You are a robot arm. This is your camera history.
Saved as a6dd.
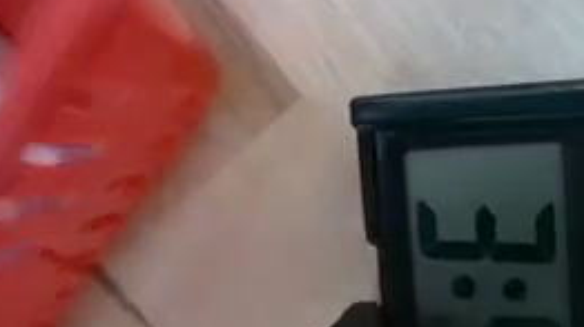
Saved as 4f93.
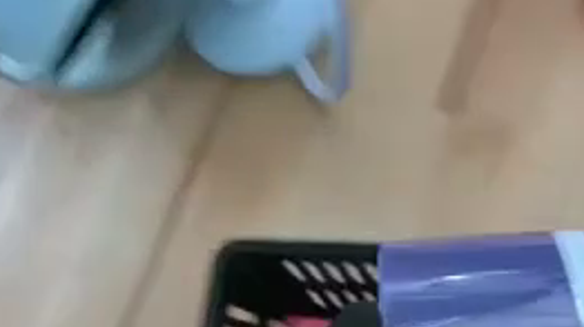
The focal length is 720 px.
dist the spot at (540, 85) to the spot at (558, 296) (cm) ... 20.2
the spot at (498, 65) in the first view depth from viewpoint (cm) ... 9.8
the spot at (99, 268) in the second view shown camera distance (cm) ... 31.2
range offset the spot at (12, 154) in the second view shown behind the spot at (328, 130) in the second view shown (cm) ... 5.1
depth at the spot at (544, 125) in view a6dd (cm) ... 8.7
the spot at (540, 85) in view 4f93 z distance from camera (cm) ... 27.5
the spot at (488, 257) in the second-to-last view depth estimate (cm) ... 8.9
